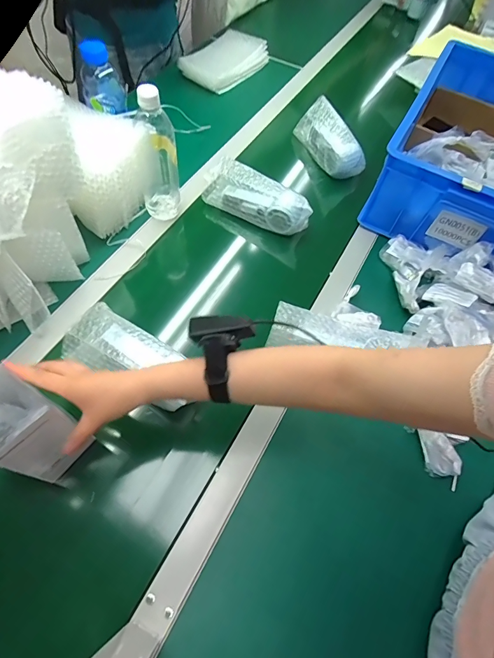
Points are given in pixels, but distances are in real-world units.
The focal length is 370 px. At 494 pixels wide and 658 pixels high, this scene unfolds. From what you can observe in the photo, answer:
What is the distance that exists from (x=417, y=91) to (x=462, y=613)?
1021 millimetres

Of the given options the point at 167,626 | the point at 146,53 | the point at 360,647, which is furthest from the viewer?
the point at 146,53

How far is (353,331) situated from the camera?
536 millimetres

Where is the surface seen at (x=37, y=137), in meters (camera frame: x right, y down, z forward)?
(-0.260, -0.237, 0.459)

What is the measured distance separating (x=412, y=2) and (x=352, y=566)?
5.072 feet

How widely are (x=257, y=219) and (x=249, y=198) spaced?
4.1 centimetres

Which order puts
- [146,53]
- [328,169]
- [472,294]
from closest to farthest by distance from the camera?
[472,294] < [328,169] < [146,53]

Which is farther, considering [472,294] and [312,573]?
[472,294]

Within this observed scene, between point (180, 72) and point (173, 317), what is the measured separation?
0.622 metres

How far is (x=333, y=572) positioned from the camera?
50.5 centimetres

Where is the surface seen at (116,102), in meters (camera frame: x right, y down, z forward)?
(-0.240, -0.419, 0.683)

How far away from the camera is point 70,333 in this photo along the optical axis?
524 millimetres

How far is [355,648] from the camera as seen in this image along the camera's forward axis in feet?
1.502

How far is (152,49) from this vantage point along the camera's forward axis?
0.872 m

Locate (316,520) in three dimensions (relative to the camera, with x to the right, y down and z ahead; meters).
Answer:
(0.100, 0.276, 0.533)

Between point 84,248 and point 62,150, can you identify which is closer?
point 62,150

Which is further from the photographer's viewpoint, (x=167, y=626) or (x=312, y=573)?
(x=312, y=573)

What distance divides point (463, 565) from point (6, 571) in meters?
0.668

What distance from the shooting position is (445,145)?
676mm

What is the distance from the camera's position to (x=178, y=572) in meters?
0.440

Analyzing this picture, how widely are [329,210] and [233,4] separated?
71.9 cm

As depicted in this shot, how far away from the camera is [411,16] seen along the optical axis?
47.04 inches

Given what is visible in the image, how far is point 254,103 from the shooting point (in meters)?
1.010
